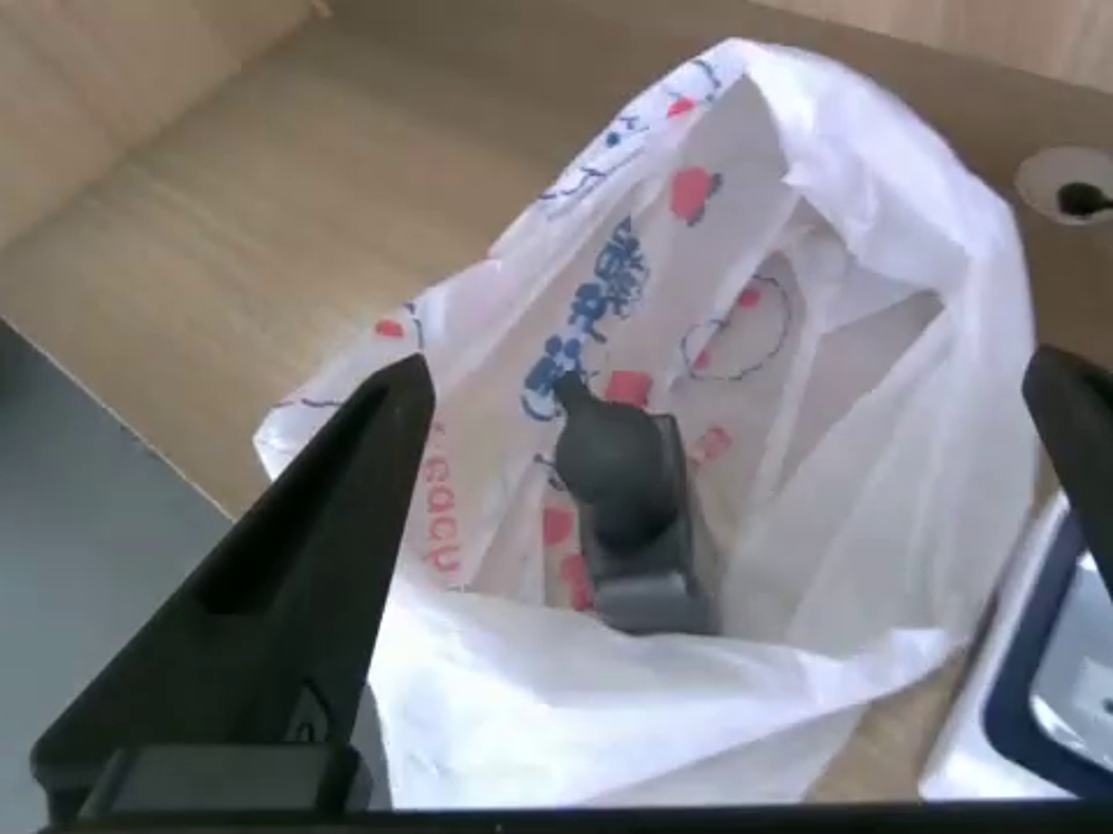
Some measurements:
Input: Cutting the print down the middle and keeping only the left piece, would you still have most of the shopping bag at pixel (757, 267)?
Output: No
Input: Compared with the left side of the image, does the right side show more or less of the shopping bag at pixel (757, 267)?
Output: More
